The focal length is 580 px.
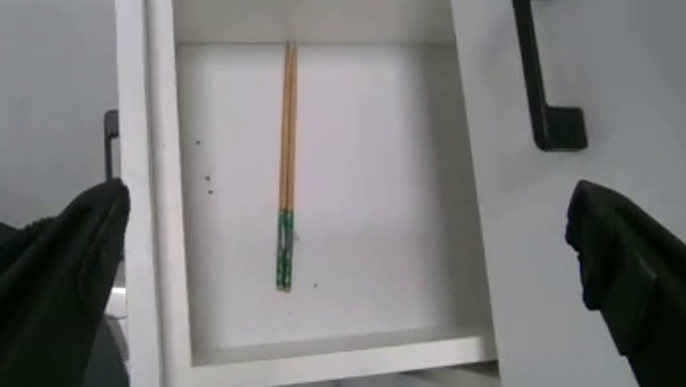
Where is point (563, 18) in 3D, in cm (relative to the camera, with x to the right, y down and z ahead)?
(11.1, -8.8, 30.1)

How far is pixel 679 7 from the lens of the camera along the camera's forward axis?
0.232 meters

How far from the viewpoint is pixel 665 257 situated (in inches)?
4.06

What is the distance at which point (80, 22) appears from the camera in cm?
88.2

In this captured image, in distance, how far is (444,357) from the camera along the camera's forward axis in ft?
1.330

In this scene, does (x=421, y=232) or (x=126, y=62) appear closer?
(x=126, y=62)

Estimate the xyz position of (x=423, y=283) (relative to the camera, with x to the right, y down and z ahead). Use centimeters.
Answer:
(7.5, 8.7, 55.0)

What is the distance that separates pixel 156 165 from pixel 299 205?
0.183m

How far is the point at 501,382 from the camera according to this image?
0.371 m

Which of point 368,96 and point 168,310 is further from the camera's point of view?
point 368,96

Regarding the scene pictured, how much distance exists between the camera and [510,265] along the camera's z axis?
1.169 feet

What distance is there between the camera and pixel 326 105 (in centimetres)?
56.2

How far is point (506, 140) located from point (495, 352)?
15.6 centimetres

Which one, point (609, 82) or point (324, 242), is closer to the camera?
point (609, 82)

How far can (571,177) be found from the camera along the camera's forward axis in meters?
0.298

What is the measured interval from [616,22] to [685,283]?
0.200 metres

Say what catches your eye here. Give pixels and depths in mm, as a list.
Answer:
- open drawer (388, 175): 563 mm
